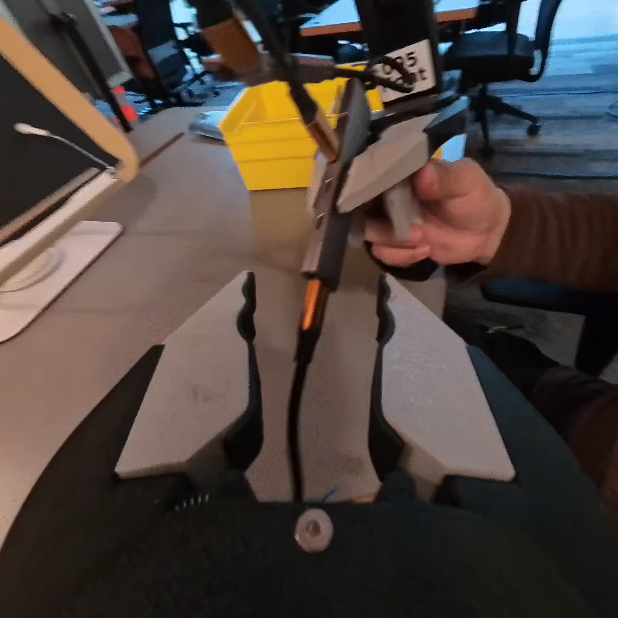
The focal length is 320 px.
Operator: Can you estimate how far the table at pixel (182, 220) is from the bin at pixel (266, 136)? Give it in metres.
Robot: 0.173
Operator: What's the 3D distance the hub at pixel (326, 220) to the point at (519, 427)? Give it in metres.
Robot: 0.100
Operator: which one is more distant the point at (238, 309) or the bin at pixel (266, 136)
Robot: bin at pixel (266, 136)
Operator: depth check: the hub at pixel (326, 220) beyond the table at pixel (182, 220)?
Robot: No
Operator: For this image, determine the depth of the point at (152, 379). Give it in metres.
Robot: 0.082
